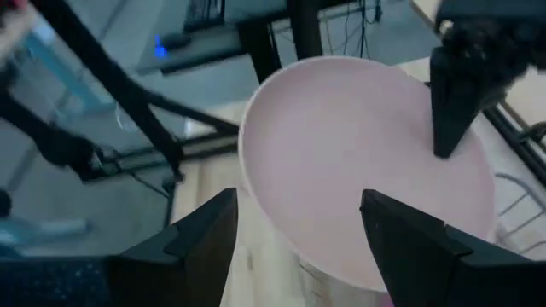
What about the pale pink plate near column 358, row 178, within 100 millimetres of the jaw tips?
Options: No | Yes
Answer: No
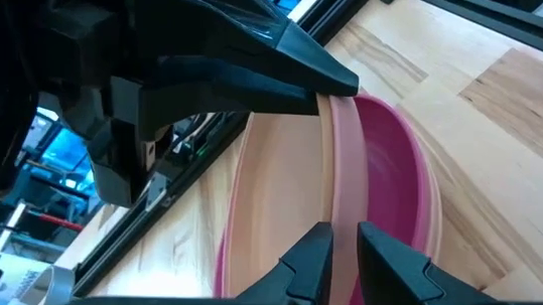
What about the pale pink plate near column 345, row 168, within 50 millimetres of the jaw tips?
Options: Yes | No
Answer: Yes
